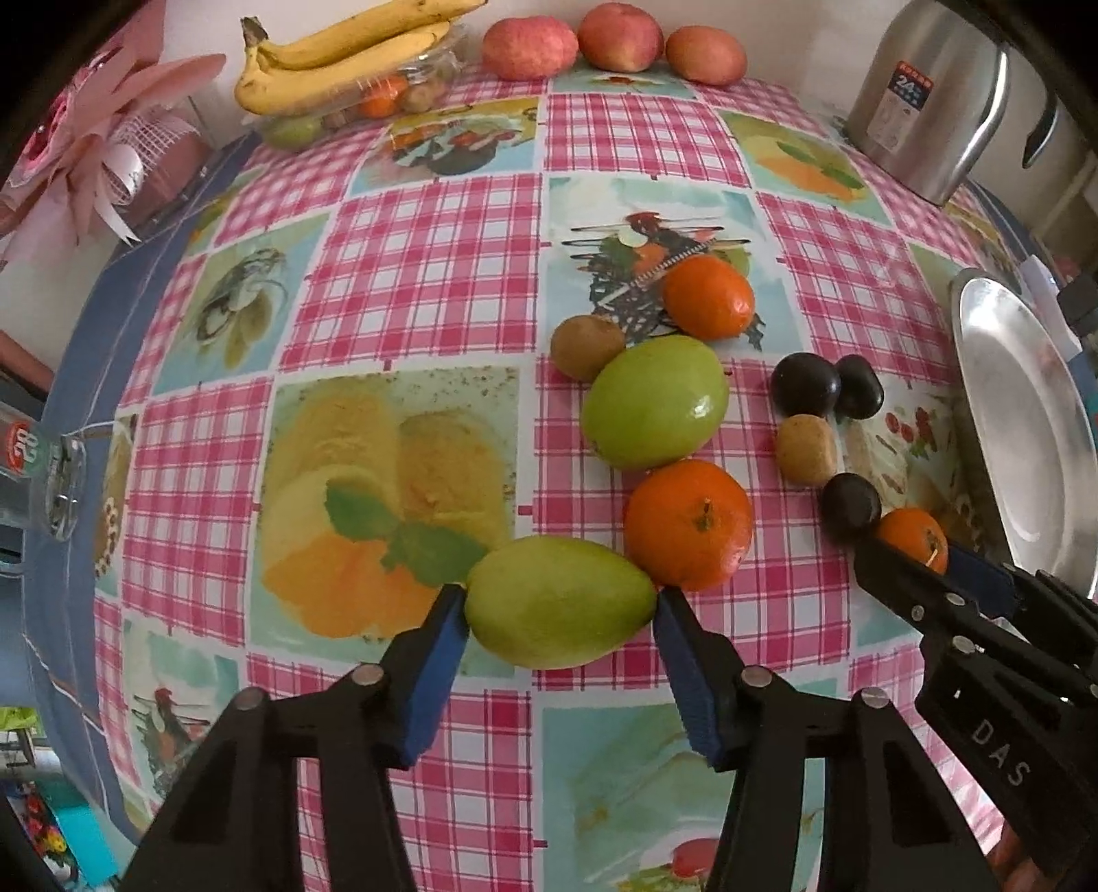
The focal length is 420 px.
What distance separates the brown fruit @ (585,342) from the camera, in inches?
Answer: ~5.4 inches.
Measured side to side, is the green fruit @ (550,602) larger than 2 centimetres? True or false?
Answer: True.
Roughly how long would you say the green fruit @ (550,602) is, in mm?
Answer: ~50 millimetres.
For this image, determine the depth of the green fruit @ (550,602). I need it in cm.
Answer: ~10.2 centimetres.
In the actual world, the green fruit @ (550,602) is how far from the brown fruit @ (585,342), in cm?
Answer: ~8.5 centimetres.
